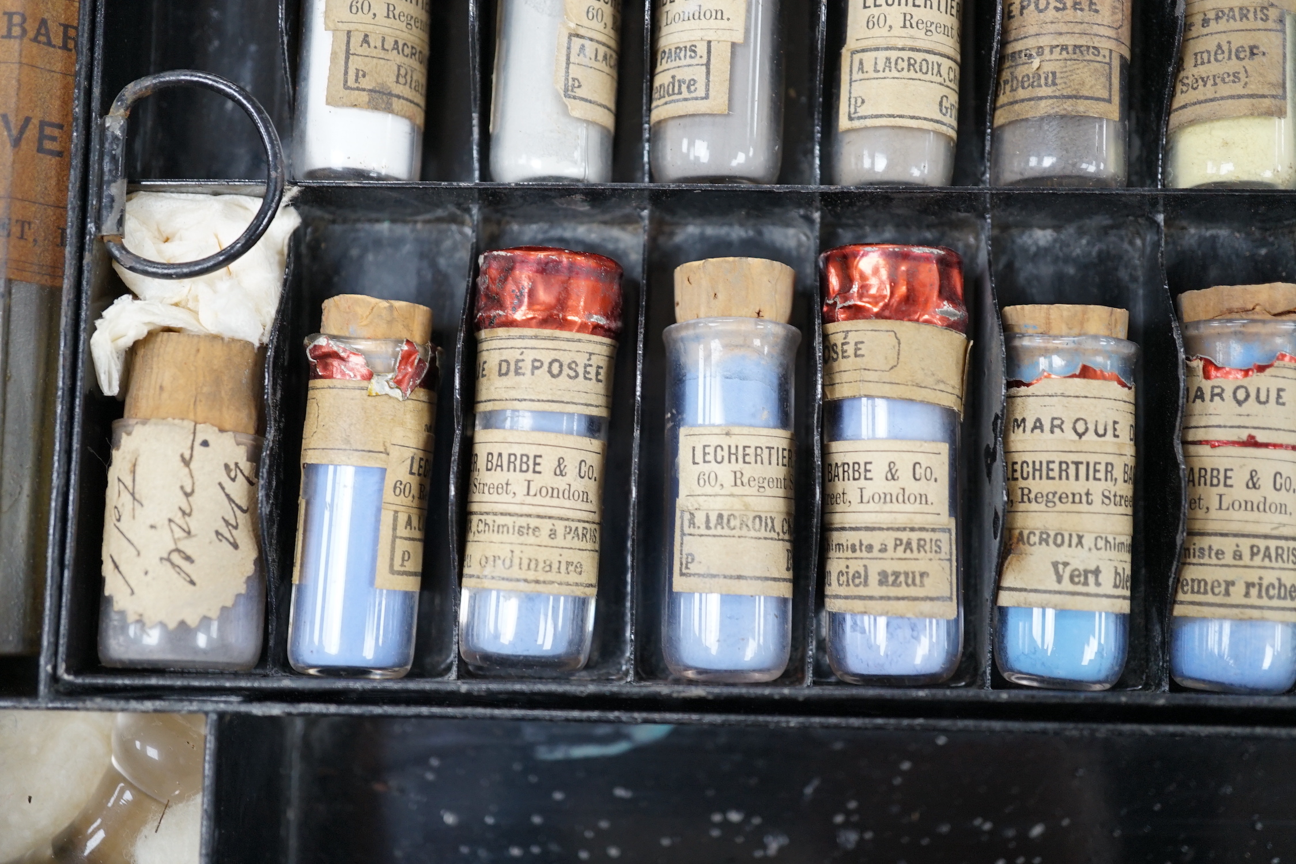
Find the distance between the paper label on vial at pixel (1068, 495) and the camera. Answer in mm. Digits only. 176
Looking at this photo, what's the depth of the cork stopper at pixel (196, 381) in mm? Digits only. 177
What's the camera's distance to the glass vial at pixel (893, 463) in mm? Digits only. 175
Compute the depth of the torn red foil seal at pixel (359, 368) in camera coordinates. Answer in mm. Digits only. 180
